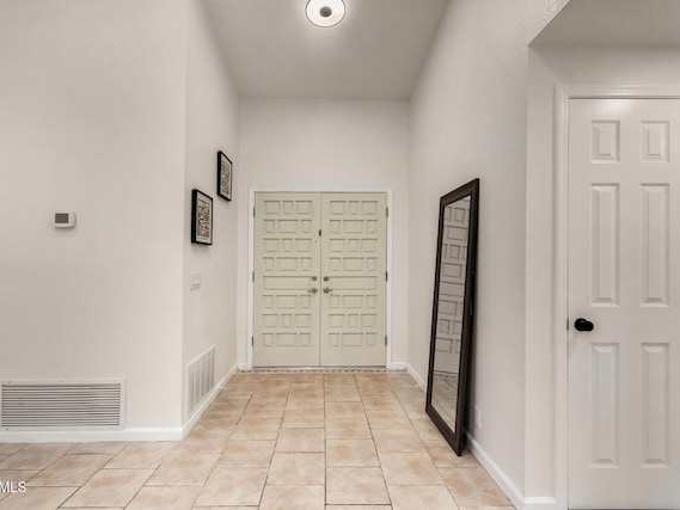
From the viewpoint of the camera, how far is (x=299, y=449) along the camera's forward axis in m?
2.47

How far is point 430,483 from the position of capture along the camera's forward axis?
2116 millimetres

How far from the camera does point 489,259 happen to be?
90.9 inches

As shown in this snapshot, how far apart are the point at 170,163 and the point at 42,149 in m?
0.89

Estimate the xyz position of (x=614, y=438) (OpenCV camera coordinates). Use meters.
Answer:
(1.37, 0.92, 1.95)

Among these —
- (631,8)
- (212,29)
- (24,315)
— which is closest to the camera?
(631,8)

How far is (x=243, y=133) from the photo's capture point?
4504mm

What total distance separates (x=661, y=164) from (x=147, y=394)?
10.9 ft

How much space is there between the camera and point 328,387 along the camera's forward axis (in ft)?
12.4

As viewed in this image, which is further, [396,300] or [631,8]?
[396,300]

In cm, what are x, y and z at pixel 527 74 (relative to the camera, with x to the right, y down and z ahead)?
(92, -89, 190)

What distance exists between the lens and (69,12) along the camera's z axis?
100 inches

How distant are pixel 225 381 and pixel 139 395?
53.3 inches

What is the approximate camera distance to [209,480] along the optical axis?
2090 millimetres

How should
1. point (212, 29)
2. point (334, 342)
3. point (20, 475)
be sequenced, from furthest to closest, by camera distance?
point (334, 342)
point (212, 29)
point (20, 475)

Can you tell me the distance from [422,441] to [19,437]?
2743mm

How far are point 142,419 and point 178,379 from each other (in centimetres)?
37

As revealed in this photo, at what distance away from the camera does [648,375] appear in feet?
6.43

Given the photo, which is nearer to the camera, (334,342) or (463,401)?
(463,401)

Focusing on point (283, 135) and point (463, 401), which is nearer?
point (463, 401)

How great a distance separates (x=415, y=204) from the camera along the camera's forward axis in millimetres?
4232

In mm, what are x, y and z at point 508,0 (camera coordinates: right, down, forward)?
(916, -1390, 2106)

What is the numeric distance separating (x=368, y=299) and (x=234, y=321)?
1.59m
